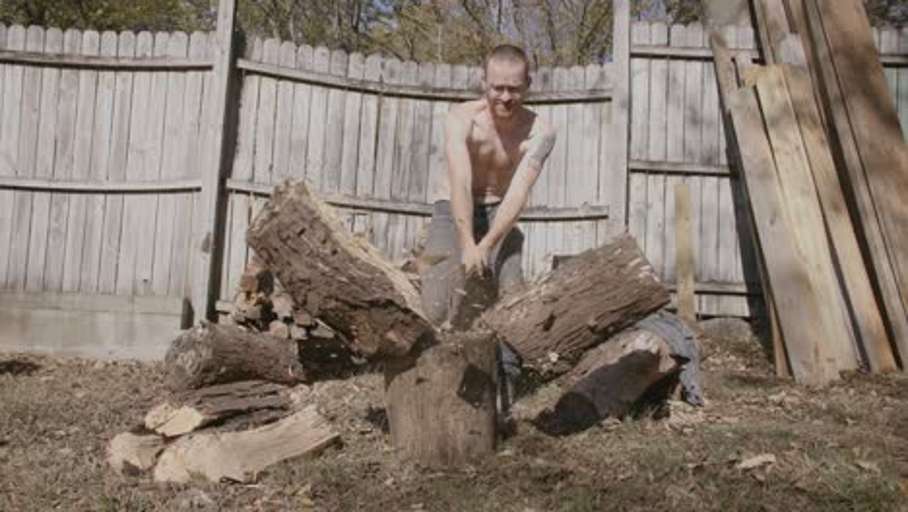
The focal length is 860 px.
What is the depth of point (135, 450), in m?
3.46
